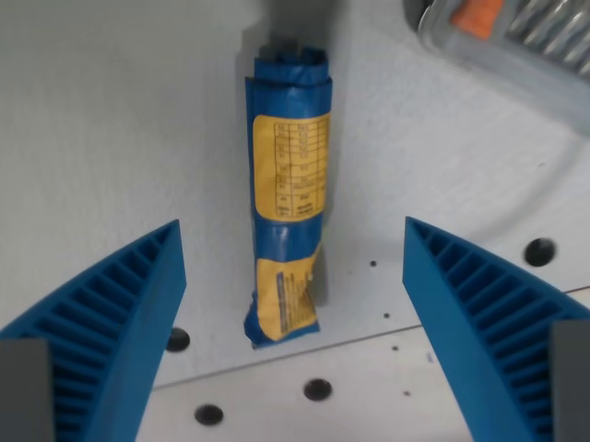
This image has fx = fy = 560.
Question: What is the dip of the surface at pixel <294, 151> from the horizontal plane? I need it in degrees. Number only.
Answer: 1

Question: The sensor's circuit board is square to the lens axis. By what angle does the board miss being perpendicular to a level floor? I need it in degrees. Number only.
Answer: 63

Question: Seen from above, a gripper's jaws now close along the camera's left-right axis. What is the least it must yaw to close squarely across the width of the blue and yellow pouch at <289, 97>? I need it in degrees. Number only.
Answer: 4

